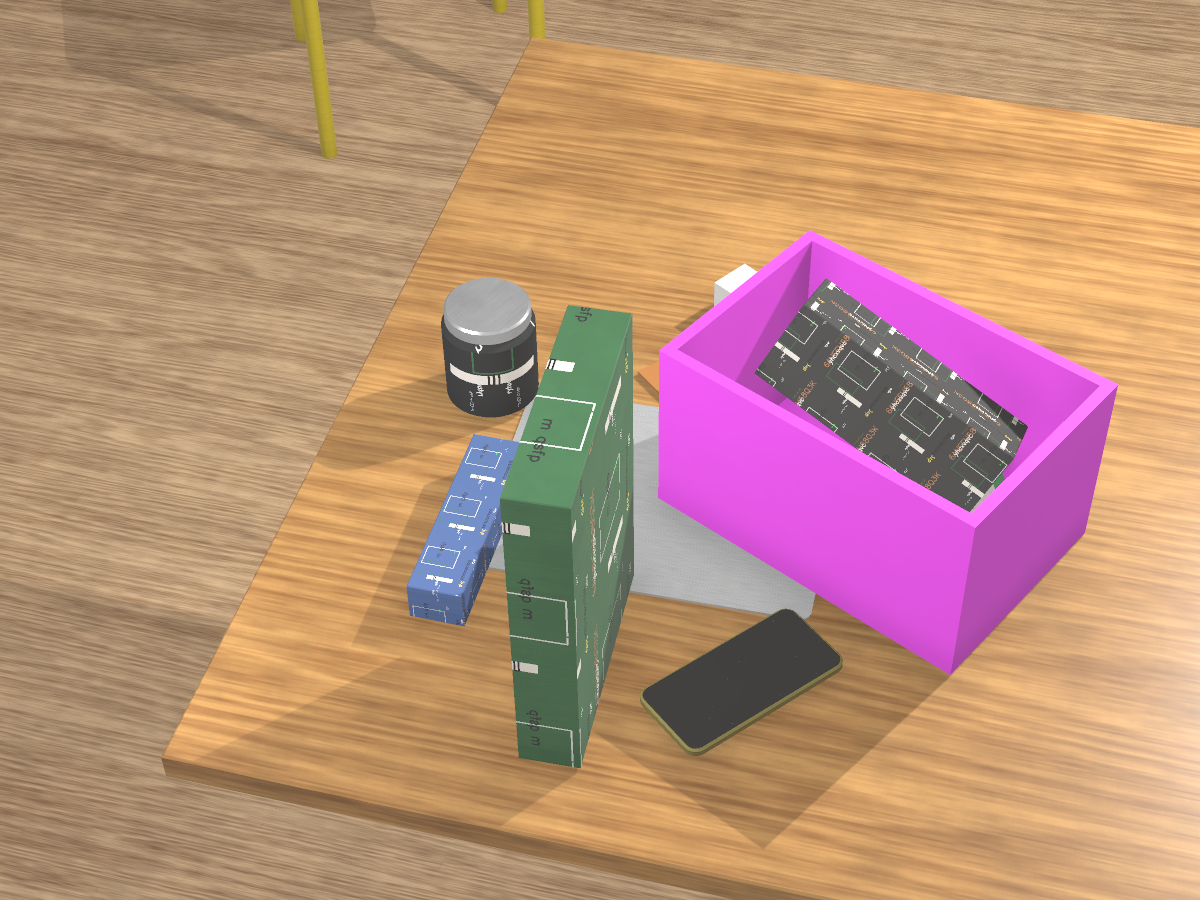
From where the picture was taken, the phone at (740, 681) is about 1.58 meters away.
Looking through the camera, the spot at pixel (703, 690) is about 1.58 meters away.
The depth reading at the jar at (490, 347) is 1.75 meters.
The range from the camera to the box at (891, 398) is 1.58 meters.
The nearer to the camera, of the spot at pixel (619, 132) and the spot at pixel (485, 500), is the spot at pixel (485, 500).
